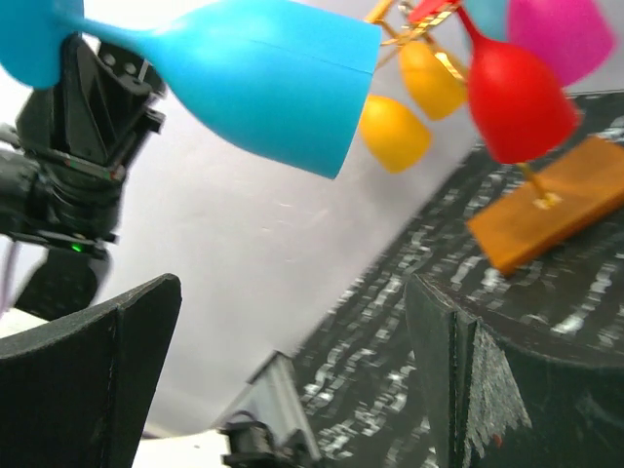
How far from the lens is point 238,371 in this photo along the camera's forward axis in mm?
806

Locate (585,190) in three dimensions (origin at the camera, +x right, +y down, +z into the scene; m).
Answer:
(0.351, -0.061, 0.488)

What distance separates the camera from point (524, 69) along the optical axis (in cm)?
32.9

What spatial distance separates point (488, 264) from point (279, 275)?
0.385m

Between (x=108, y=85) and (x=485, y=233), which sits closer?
(x=108, y=85)

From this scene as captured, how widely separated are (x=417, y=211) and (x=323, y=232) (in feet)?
0.641

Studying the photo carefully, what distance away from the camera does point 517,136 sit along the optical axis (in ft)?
1.161

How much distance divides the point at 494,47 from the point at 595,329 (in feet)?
0.999

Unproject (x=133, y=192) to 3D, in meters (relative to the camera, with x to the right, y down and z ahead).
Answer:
(-0.306, -0.077, 0.650)

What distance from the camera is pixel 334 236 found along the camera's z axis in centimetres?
76.8

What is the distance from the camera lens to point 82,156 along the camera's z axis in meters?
0.260

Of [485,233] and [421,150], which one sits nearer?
[421,150]

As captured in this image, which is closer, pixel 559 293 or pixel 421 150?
pixel 559 293

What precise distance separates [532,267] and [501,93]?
0.862 ft

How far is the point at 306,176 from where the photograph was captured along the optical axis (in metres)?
0.720

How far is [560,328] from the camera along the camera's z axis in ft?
1.400

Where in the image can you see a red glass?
(512, 97)

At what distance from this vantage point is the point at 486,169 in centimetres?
69.7
